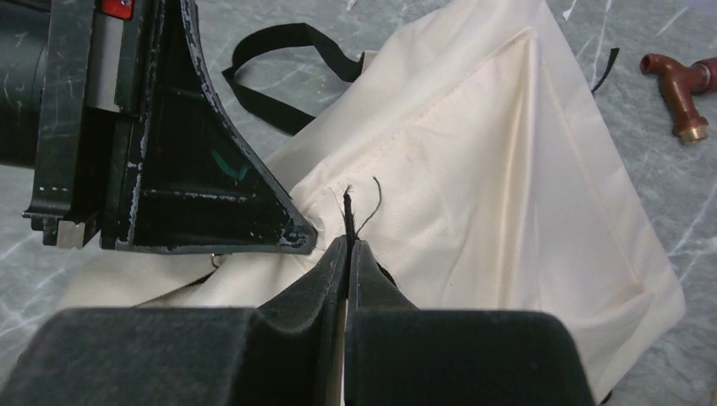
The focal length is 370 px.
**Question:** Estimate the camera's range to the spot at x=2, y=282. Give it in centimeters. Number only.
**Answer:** 32.4

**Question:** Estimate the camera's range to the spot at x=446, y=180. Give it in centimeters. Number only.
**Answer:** 19.3

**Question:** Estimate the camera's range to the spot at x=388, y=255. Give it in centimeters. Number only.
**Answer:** 18.3

